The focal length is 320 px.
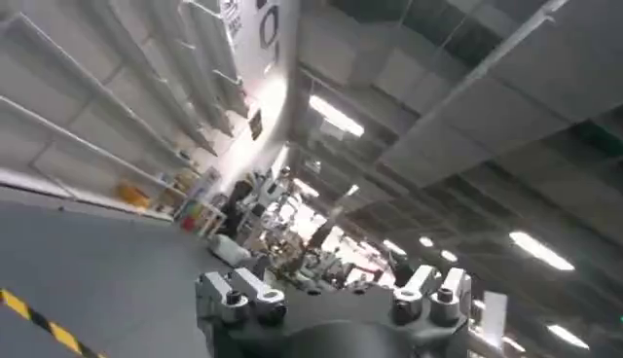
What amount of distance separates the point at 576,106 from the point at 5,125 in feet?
13.727

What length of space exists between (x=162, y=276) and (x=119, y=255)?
324mm

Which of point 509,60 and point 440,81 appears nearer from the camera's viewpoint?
point 509,60

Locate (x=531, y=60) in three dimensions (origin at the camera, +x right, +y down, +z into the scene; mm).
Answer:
(1906, -1098, 2817)

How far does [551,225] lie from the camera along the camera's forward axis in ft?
18.238

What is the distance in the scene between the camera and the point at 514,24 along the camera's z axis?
2987mm

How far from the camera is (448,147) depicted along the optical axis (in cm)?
492.0

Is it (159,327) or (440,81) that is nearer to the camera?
(159,327)

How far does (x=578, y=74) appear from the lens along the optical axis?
2.661 meters

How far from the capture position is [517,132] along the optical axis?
369.6cm

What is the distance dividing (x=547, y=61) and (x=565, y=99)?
1.501ft

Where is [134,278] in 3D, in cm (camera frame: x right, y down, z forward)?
(-105.1, 54.4, 186.2)

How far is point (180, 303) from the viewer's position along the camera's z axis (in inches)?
77.76

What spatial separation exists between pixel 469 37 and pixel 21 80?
4.056 m

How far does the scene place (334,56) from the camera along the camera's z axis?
18.403ft

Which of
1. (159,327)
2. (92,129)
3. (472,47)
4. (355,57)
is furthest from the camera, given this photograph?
(355,57)

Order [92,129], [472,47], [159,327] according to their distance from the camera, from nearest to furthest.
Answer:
[159,327] < [92,129] < [472,47]

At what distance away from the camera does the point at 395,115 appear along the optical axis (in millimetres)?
5981

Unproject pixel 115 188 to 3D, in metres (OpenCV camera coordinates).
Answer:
(-1.840, 0.027, 2.944)

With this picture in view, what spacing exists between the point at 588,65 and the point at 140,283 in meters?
3.603

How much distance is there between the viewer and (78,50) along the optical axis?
5.815ft

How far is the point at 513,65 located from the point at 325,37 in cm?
315.3

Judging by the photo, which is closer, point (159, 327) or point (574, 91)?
point (159, 327)
